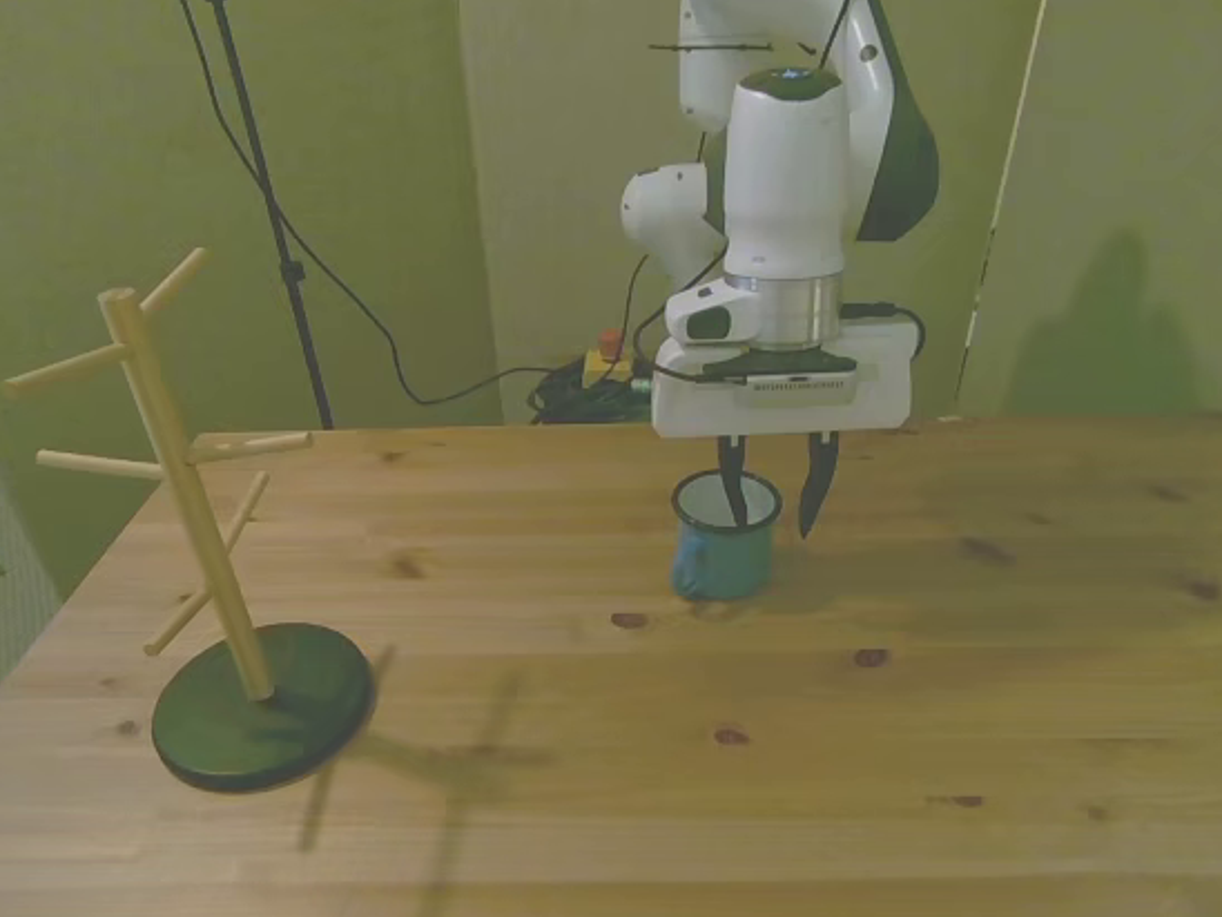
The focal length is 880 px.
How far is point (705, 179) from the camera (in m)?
0.653
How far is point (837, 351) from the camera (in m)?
0.648
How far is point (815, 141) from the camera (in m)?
0.566
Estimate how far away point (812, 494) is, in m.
0.707
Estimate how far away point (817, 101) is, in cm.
56.1
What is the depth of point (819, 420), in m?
0.672
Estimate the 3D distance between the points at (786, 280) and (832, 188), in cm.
6.6
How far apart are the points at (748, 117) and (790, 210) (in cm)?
6.7
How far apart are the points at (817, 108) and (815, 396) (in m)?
0.203
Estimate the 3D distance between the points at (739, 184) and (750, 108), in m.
0.047
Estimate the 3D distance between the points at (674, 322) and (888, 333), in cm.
16.0
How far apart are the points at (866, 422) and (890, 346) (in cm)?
6.1
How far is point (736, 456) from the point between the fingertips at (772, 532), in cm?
8.3
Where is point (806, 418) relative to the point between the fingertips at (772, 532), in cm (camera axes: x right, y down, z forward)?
1.2, -9.0, -6.4
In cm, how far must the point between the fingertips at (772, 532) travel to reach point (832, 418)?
11.5
